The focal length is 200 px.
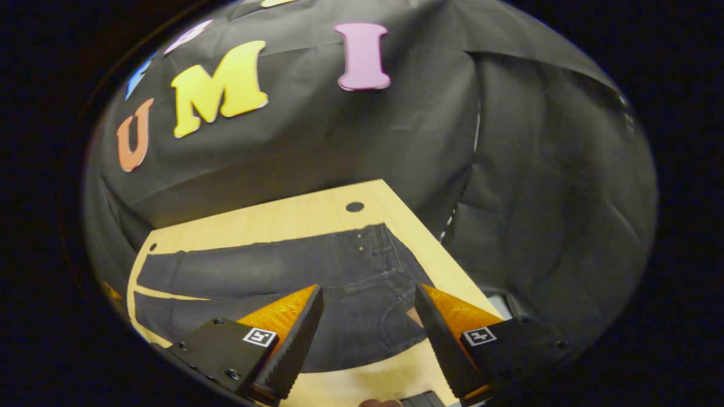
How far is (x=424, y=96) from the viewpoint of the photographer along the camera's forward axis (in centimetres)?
53.7

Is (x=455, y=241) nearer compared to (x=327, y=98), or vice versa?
(x=327, y=98)

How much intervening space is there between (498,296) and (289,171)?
1.303 metres

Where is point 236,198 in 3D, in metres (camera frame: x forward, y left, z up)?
(0.565, 0.430, 0.024)

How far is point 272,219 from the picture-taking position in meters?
0.528

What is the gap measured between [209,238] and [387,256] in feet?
1.785

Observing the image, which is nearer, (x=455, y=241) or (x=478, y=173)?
(x=478, y=173)

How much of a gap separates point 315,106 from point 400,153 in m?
0.333

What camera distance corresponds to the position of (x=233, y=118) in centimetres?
41.7

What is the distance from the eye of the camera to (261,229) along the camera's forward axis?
0.489 m

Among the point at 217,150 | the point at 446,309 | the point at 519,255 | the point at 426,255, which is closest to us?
the point at 446,309

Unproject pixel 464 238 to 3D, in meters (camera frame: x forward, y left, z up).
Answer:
(0.887, -0.533, -0.207)

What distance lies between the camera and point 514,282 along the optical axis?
702 millimetres

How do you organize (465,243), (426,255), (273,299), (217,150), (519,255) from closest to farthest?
(273,299) < (426,255) < (217,150) < (519,255) < (465,243)

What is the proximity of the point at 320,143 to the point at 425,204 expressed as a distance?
0.500m

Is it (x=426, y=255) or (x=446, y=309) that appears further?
(x=426, y=255)

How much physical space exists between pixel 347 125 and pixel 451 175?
0.456m

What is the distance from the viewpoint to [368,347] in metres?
0.198

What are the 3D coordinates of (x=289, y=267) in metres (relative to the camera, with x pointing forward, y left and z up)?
(0.355, 0.148, -0.147)

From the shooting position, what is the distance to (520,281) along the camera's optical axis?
26.03 inches

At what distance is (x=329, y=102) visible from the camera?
0.482 metres

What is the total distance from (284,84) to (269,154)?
0.244m

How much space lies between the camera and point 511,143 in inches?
20.85
